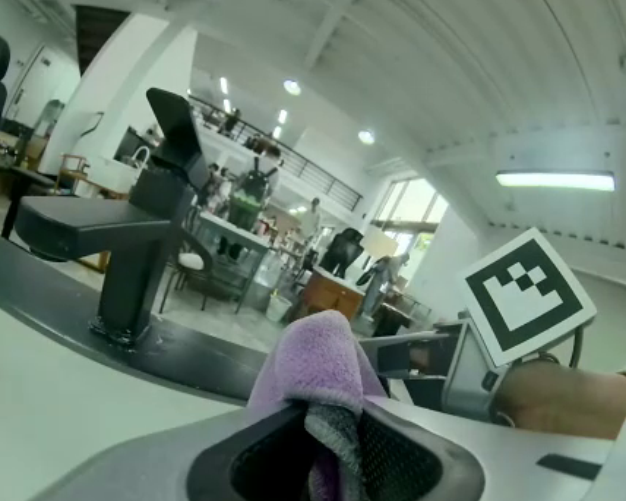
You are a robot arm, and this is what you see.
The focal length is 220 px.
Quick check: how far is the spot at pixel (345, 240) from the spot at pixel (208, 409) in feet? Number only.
9.4
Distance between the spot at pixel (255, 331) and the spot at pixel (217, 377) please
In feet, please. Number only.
6.4
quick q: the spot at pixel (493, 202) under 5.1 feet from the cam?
no
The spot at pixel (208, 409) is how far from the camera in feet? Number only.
0.5
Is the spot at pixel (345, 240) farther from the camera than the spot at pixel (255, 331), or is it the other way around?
spot at pixel (345, 240)
